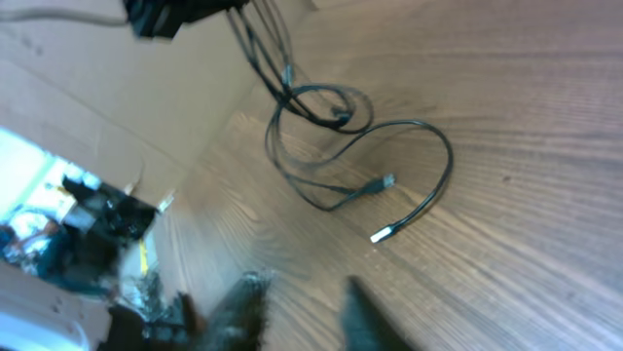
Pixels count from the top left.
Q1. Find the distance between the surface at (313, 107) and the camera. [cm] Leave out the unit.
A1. 64.3

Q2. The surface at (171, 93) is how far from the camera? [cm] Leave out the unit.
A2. 85.4

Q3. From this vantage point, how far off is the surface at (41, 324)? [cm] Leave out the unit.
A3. 32.4

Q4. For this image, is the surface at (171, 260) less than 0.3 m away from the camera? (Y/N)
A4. N

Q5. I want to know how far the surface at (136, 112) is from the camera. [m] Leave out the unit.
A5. 0.824

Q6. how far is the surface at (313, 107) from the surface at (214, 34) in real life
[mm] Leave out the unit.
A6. 430

